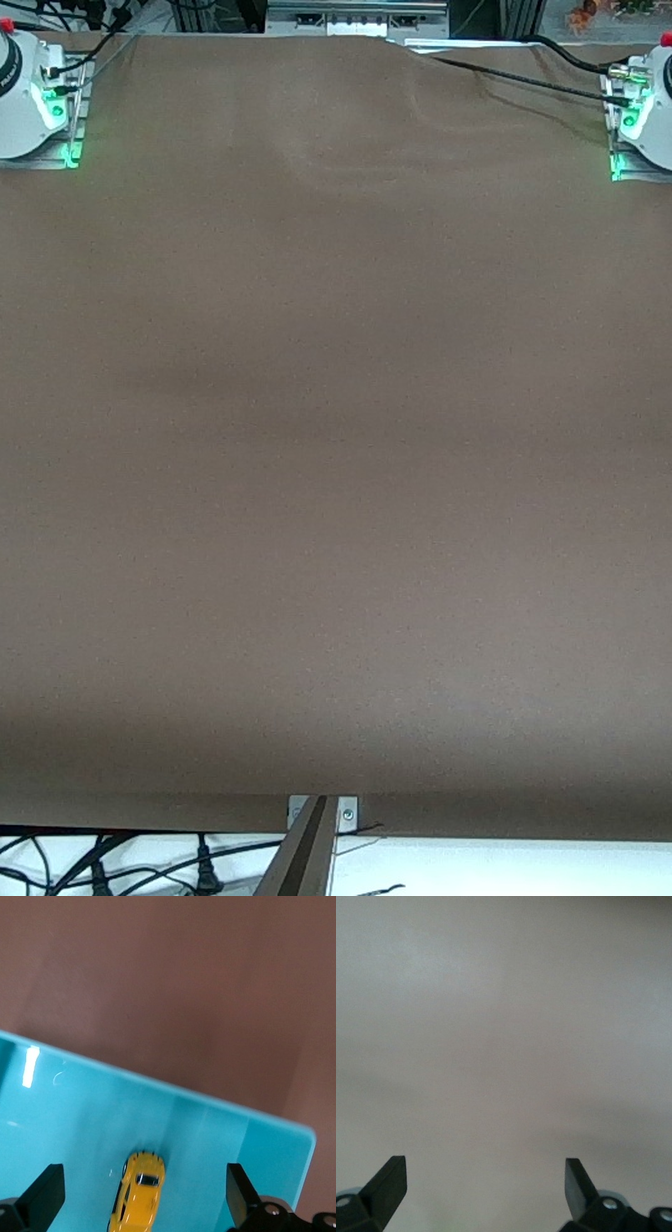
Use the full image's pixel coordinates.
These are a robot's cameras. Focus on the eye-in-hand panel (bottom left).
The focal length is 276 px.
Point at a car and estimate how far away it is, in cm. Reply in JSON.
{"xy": [137, 1193], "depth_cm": 28.1}
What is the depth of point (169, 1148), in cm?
32.3
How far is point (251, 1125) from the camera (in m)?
0.343
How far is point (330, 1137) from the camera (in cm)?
38.1
